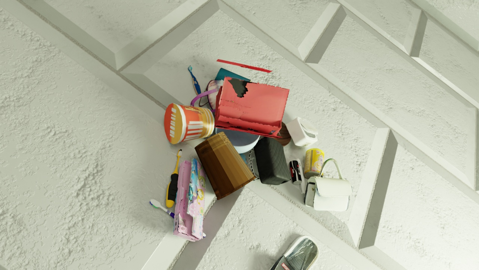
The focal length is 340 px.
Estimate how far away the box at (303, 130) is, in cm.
126.5
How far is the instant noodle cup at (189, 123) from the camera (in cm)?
108.4
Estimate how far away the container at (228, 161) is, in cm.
102.6
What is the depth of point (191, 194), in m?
0.94
